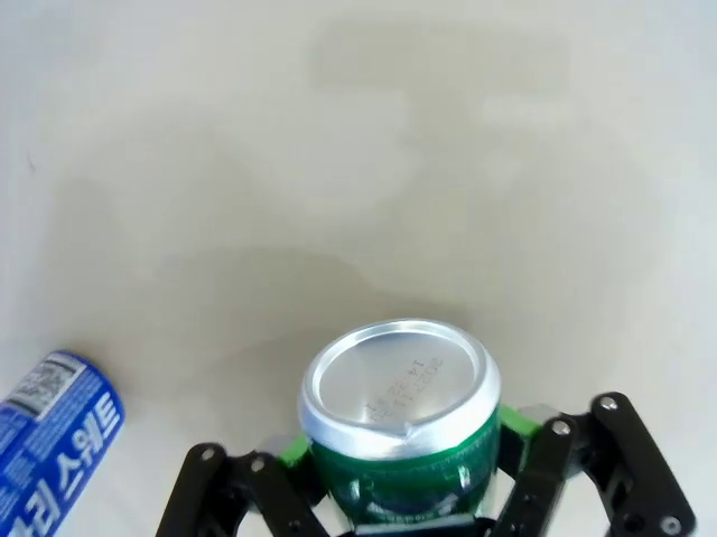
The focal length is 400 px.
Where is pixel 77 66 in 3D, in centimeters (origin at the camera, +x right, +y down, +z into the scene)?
(-10.2, -7.9, 10.2)

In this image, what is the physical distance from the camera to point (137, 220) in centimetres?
12.7

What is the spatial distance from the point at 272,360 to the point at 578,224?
123mm

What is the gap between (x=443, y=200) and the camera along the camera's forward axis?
0.12 m

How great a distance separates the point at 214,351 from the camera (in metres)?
0.15

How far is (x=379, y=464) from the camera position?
9.2cm

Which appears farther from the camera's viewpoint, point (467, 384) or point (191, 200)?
point (191, 200)

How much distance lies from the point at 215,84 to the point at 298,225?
0.05 m

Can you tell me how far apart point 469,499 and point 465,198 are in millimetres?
90

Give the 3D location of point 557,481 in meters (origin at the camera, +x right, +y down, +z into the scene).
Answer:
(0.043, 0.043, 0.076)

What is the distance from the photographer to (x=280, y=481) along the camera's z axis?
0.299 feet

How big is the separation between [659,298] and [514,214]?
0.08m

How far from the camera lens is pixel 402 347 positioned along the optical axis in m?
0.12

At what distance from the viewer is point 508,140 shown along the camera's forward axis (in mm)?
115

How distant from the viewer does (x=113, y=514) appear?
21.1cm

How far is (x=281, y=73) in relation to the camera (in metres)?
0.11

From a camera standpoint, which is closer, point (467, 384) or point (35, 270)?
point (467, 384)

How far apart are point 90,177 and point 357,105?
0.324 ft

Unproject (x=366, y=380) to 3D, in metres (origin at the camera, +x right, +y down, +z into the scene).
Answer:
(0.000, 0.025, 0.107)

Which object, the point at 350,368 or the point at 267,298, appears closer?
the point at 350,368

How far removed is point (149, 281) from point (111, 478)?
0.15 metres
